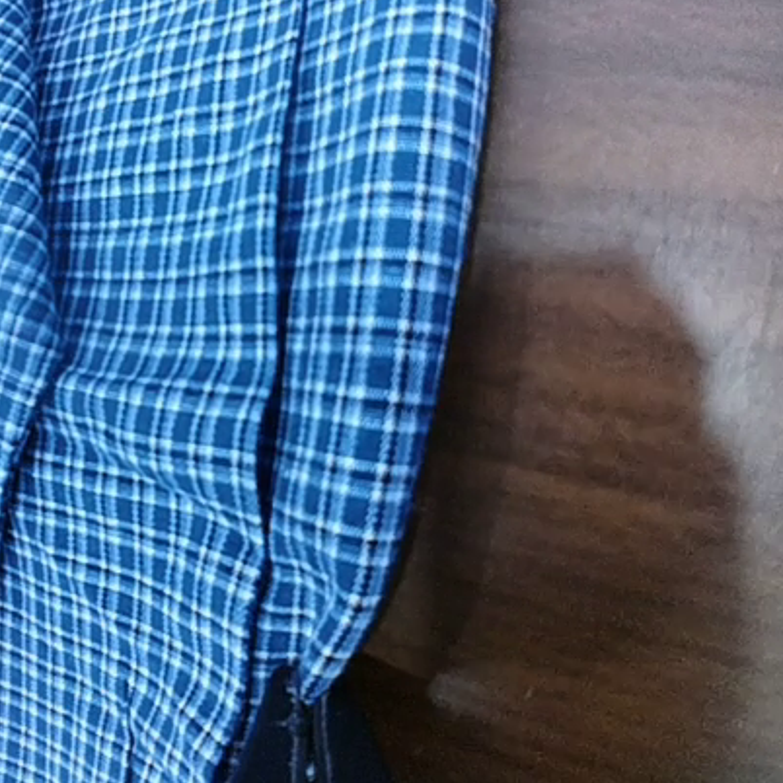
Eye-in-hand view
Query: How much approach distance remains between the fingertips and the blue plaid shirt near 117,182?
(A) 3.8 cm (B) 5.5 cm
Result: B
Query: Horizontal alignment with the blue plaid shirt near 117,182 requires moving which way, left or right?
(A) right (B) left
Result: B
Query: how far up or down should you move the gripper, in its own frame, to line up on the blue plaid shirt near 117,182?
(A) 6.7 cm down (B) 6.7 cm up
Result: B
